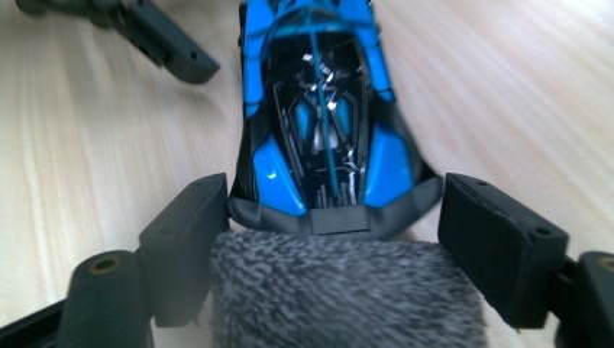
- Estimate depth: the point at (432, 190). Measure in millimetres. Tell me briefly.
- The point at (432, 190) is at a depth of 93 millimetres.
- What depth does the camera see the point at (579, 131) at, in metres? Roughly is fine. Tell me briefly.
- The point at (579, 131) is at a depth of 0.14 metres.
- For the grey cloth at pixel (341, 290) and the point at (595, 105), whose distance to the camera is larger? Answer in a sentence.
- Between the grey cloth at pixel (341, 290) and the point at (595, 105), the greater distance from the camera belongs to the point at (595, 105).
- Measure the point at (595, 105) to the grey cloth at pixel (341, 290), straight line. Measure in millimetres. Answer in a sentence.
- In the real scene, the point at (595, 105) and the grey cloth at pixel (341, 290) are separated by 161 millimetres, point to point.
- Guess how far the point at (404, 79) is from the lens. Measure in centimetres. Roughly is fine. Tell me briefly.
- The point at (404, 79) is at a depth of 16 centimetres.
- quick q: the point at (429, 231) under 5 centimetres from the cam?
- No
